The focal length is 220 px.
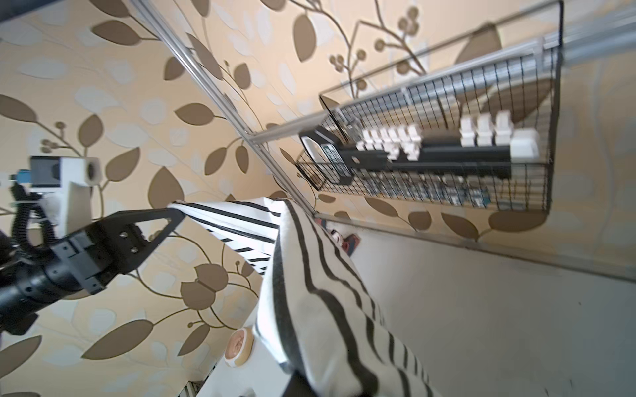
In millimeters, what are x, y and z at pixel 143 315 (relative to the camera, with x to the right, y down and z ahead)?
(-570, 359, 712)

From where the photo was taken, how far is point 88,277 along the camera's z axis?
0.253 metres

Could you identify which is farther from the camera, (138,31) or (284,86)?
(138,31)

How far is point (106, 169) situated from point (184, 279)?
15.71 inches

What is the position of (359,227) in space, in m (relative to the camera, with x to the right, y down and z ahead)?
(0.142, 0.111, 0.829)

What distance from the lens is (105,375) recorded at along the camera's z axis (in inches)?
26.05

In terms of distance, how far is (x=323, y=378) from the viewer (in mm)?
62

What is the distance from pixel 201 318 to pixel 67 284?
0.682 meters

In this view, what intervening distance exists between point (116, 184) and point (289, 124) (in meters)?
0.550

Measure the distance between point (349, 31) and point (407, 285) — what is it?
1.821 ft

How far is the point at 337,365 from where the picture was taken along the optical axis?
0.067 m

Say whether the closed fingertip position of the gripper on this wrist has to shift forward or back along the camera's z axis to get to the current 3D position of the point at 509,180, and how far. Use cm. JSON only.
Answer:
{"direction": "forward", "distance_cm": 14.8}

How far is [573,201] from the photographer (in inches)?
15.62

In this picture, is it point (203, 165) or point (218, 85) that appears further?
point (203, 165)

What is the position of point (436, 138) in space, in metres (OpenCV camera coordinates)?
(0.131, -0.061, 0.254)

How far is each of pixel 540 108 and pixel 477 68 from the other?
0.097 m

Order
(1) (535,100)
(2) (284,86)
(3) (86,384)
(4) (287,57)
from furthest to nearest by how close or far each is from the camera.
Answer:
(3) (86,384)
(2) (284,86)
(4) (287,57)
(1) (535,100)

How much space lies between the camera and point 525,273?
46.5 centimetres

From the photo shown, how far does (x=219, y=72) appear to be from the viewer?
67.8 centimetres

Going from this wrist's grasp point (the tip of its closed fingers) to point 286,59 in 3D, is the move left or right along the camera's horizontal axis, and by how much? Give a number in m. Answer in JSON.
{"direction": "left", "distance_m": 0.078}

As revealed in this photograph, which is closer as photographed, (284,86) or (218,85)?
(284,86)

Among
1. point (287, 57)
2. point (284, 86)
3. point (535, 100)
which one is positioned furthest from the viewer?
point (284, 86)

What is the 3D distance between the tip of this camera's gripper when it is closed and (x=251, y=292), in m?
0.957

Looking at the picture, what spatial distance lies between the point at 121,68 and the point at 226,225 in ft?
2.490

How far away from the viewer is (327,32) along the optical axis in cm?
40.1

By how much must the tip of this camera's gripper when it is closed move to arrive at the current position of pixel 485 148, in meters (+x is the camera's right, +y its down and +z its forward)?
(0.163, -0.094, 0.126)

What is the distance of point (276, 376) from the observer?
2.133ft
